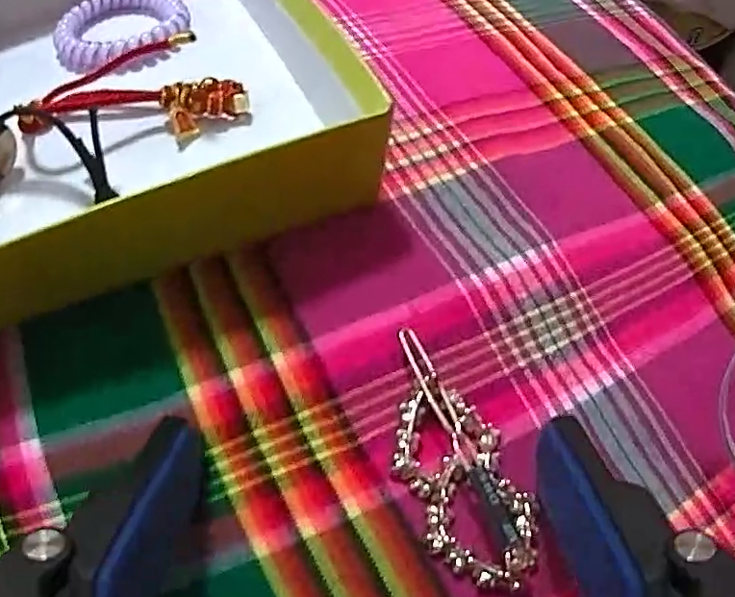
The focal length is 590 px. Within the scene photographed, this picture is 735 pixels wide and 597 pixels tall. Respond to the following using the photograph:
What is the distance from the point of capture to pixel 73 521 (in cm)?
7.9

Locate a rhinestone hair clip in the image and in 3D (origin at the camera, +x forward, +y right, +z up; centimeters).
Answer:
(466,476), at (12.3, 2.1, -3.9)

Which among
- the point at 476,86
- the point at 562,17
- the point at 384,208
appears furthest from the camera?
the point at 562,17

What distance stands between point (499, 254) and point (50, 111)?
14.3 centimetres

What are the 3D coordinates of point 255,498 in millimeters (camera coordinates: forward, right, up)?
(117, -23, -42)

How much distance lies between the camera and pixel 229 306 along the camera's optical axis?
0.461ft

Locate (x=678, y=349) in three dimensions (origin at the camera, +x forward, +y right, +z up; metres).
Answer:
(0.146, 0.085, -0.015)

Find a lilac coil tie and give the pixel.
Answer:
[114,17]

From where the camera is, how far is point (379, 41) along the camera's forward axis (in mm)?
205

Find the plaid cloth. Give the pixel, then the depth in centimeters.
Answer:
(567,148), 18.3 centimeters

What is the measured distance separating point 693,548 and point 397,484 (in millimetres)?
64

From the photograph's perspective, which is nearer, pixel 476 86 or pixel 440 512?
pixel 440 512

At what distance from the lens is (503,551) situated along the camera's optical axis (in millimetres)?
114

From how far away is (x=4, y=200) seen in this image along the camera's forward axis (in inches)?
5.88

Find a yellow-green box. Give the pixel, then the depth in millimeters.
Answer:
(219, 225), 138 millimeters

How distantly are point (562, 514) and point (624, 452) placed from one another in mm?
39

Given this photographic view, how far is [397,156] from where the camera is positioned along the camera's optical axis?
6.83 inches

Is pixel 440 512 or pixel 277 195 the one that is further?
pixel 277 195

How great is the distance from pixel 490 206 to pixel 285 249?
60mm

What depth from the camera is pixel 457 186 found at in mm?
169

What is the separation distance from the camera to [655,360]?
0.144 metres
